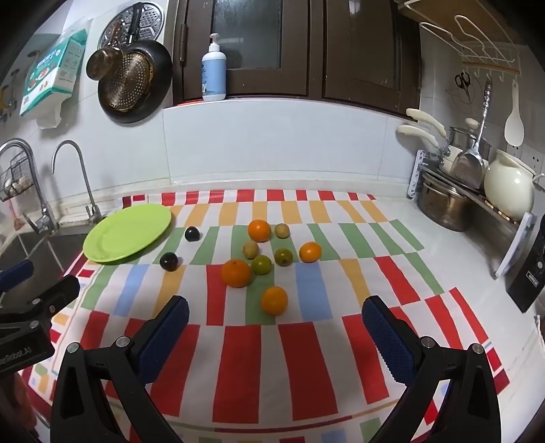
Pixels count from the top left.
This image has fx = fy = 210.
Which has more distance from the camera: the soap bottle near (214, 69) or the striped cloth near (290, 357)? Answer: the soap bottle
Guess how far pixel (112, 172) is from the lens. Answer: approx. 0.453m
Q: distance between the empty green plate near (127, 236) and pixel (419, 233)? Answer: approx. 0.654m
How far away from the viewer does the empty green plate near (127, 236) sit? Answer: approx. 0.365m
